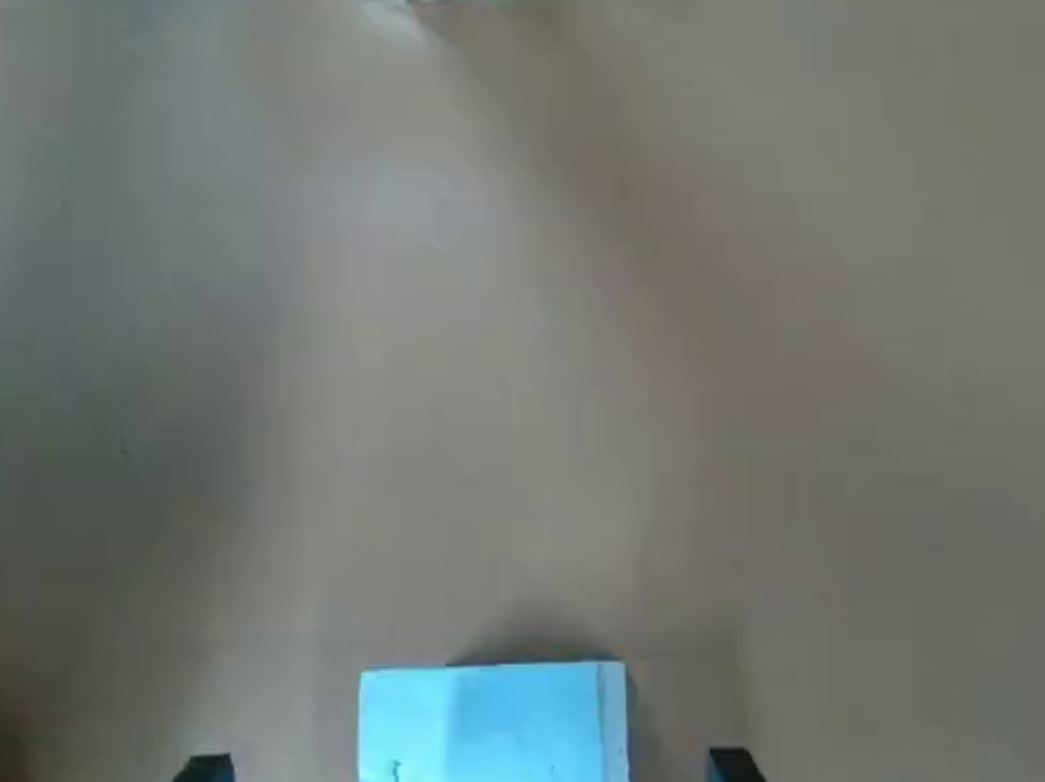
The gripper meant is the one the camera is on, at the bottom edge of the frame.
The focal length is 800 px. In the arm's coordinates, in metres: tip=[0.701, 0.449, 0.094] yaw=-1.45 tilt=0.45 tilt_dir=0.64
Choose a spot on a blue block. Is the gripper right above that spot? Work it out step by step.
Blue block: at (494, 768)
Going straight down, the gripper lands at: (510, 750)
Gap right in the image ~ -0.004 m
Gap up in the image ~ -0.005 m
Image right, in the arm's axes = (cos(yaw), sin(yaw)) = (cos(-1.45), sin(-1.45)) = (0.121, -0.993)
Image up, in the arm's axes = (-sin(yaw), cos(yaw)) = (0.993, 0.121)
Move = gap right * image right + gap up * image up = -0.004 * (0.121, -0.993) + (-0.005) * (0.993, 0.121) = (-0.005, 0.003) m
New position = tip + move = (0.701, 0.449) + (-0.005, 0.003) = (0.696, 0.452) m
Length of the move = sqrt((-0.005)**2 + 0.003**2) = 0.006 m
Lined up (within 0.02 m)? 0.006 < 0.02, so yes
